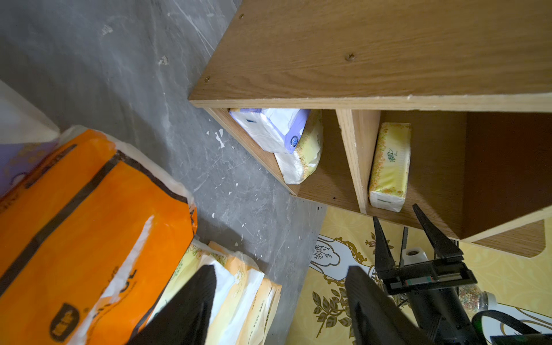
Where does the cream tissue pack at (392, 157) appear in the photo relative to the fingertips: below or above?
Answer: above
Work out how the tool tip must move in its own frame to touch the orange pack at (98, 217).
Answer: 9.2 centimetres left / 2.2 centimetres up / 1.5 centimetres forward
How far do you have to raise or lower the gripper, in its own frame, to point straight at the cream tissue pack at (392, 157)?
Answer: 4.0 centimetres down
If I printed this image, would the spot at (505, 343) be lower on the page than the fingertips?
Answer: yes
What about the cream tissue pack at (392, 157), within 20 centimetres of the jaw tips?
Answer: no
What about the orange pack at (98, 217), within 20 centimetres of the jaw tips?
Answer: yes
